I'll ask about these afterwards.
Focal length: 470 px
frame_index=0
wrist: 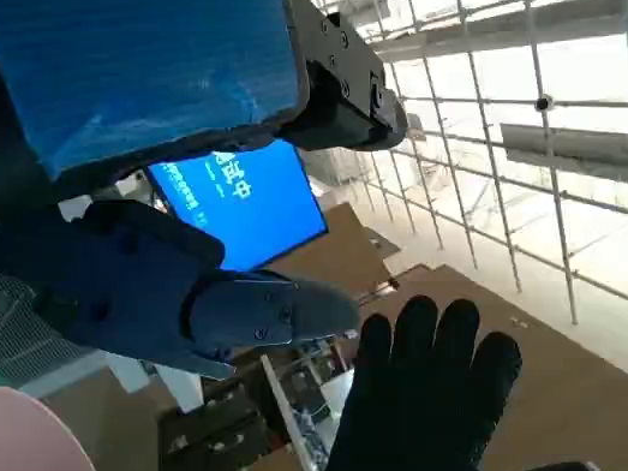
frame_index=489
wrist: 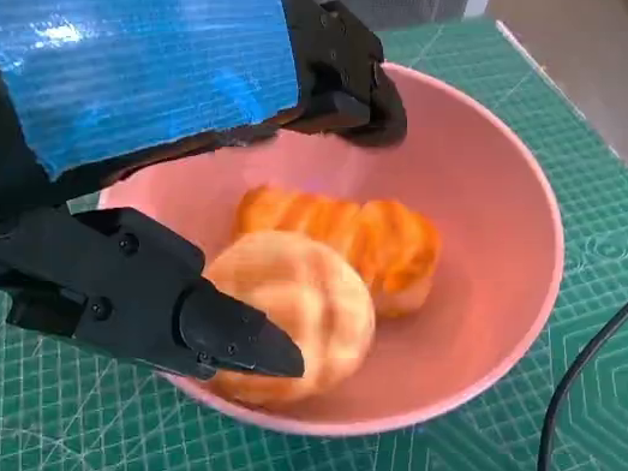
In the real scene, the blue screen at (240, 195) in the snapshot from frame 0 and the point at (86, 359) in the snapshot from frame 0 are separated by 1.8ft, point to point.
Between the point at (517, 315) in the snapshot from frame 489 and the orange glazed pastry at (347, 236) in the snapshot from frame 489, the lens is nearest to the point at (517, 315) in the snapshot from frame 489.
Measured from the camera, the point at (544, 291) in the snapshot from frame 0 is 12.4ft away.
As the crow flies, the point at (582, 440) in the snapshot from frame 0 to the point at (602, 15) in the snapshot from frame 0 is 7.4ft.
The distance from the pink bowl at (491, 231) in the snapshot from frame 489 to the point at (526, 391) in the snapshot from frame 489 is 0.3ft.
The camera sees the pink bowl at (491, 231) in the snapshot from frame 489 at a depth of 0.8ft.
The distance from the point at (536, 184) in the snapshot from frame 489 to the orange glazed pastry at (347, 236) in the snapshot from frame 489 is 0.3ft.
